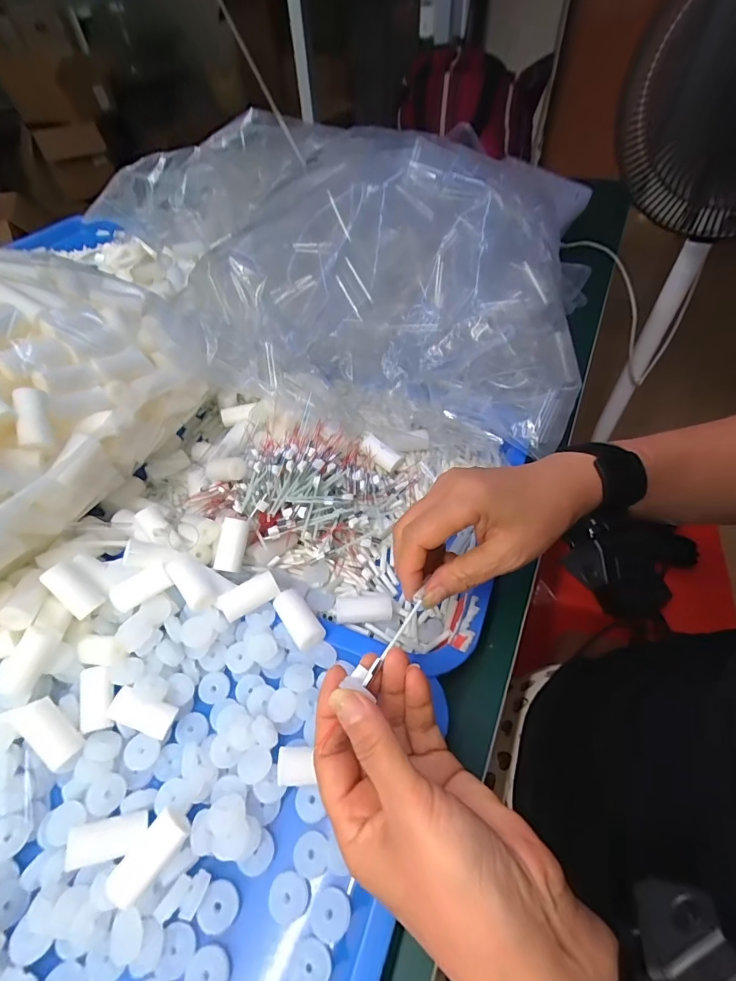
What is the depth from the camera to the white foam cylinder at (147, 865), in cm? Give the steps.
Edge pixels: (185, 816), (113, 905)
True size across the line of sight ≈ 6.2 cm
Size in pixels = sqrt((185 - 113)^2 + (905 - 816)^2) = 114 px
Focal length ≈ 430 px
Distance from the camera = focal length * true size / size in pixels = 430 * 6.2 / 114 = 23.4 cm
